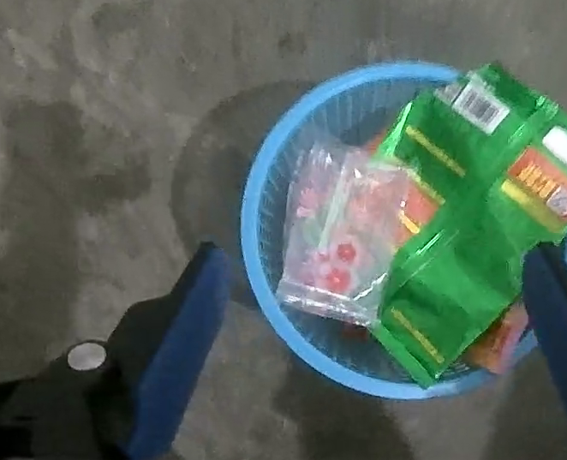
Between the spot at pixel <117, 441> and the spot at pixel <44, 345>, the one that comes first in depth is the spot at pixel <117, 441>.
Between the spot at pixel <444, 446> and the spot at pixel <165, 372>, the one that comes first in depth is the spot at pixel <165, 372>.
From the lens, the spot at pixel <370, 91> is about 43.0 centimeters away.
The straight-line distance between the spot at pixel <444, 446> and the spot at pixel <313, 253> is 28.0 centimeters.
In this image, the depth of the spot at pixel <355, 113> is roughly 44.3 centimeters.
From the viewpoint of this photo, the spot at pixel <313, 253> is 41.1 centimeters away.
